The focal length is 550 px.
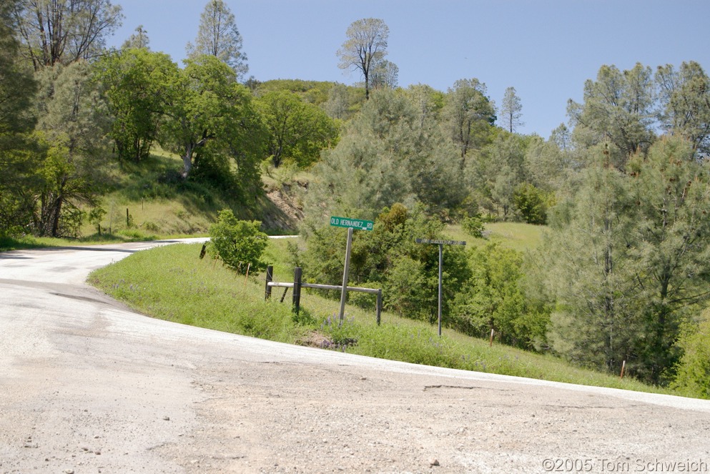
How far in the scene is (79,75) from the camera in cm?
3209

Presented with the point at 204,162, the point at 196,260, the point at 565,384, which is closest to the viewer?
the point at 565,384

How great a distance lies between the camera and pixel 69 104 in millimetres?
31453

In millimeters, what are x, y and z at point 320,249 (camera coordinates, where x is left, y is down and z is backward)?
(1886, 668, -30031)

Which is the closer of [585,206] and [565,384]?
[565,384]

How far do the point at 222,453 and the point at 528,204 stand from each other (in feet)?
205

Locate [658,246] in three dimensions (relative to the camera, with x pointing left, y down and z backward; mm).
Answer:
(-13302, 408, -23984)

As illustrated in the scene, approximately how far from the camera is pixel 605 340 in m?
23.5

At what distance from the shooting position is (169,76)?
4691cm

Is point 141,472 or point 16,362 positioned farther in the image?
point 16,362

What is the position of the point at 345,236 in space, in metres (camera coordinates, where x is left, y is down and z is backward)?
(0.50, -0.04, -29.20)

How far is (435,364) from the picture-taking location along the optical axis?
37.8 feet

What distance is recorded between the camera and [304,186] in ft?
198

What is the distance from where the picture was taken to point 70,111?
31328 mm

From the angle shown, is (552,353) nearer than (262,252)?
No

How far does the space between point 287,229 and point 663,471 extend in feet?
170

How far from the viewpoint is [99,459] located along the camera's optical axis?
3963 mm

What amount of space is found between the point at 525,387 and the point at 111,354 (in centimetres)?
574

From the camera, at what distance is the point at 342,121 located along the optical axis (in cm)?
7744

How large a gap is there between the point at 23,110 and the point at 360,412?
88.3ft

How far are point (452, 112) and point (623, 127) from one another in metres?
27.1

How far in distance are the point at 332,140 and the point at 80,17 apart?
3455 centimetres

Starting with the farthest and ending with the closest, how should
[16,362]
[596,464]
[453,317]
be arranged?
[453,317] → [16,362] → [596,464]
